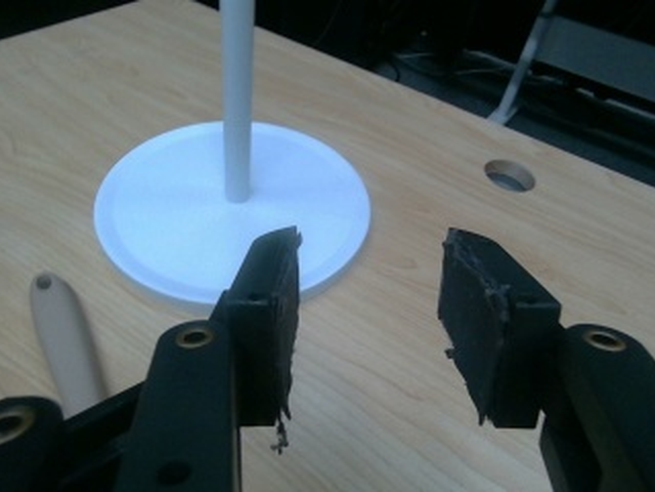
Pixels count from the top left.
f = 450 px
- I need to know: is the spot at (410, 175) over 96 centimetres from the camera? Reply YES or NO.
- NO
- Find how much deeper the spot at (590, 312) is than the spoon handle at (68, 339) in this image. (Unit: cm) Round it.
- My estimate is 8 centimetres.
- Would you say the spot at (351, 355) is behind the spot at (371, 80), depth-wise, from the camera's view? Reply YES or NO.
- NO
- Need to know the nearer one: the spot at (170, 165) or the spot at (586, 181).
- Should be the spot at (170, 165).
